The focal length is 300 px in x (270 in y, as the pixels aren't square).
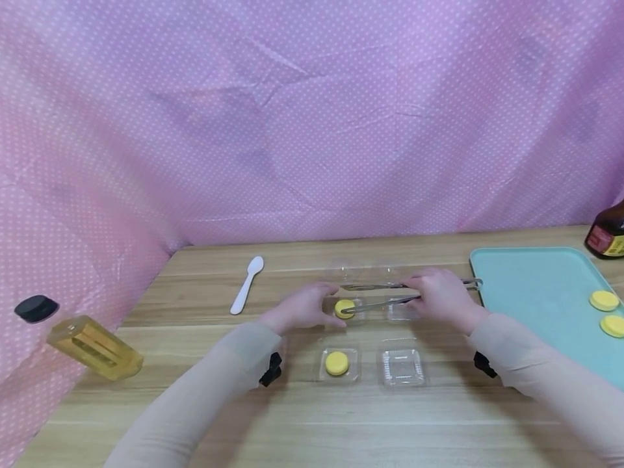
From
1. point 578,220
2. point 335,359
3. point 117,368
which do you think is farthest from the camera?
point 578,220

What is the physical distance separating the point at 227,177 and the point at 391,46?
41.6 centimetres

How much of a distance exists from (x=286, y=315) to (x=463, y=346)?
0.913 ft

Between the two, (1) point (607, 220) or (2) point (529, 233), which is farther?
(2) point (529, 233)

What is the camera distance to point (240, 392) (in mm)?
373

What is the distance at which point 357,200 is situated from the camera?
62.1 centimetres

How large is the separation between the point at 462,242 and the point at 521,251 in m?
0.12

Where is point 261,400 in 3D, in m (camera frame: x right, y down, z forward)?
(-0.071, 0.270, 0.456)

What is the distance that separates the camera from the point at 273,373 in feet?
1.41

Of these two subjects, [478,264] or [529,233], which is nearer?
[478,264]

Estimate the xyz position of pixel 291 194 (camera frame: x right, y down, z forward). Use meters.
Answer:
(-0.043, -0.094, 0.672)

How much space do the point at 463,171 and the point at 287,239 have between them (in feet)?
1.42

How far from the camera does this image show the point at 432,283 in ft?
1.34

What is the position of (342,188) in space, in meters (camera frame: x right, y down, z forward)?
(0.064, -0.103, 0.619)

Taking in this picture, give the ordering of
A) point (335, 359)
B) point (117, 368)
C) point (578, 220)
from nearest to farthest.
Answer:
1. point (335, 359)
2. point (117, 368)
3. point (578, 220)

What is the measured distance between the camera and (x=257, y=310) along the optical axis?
598 millimetres

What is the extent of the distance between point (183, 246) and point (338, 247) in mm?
396

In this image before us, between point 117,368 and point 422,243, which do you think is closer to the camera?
point 117,368

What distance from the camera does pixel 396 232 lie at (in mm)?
692

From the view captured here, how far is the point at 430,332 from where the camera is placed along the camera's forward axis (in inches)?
18.75

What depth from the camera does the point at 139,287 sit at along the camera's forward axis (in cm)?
69.5

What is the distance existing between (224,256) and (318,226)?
0.784 feet

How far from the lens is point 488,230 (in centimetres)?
64.8
